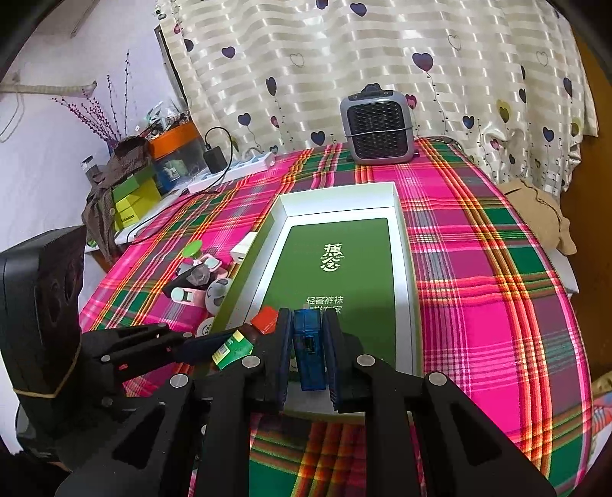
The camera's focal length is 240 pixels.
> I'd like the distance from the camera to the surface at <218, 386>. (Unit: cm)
The camera is 6.5 centimetres from the surface at <218, 386>.
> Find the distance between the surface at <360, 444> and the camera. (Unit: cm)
10.5 centimetres or so.
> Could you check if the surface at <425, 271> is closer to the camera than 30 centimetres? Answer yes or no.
yes
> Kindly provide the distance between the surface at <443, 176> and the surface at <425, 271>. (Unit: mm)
About 209 millimetres apart.
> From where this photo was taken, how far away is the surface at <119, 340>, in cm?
I'd say 11.8 centimetres.
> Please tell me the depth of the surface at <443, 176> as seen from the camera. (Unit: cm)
Around 30.3 centimetres.
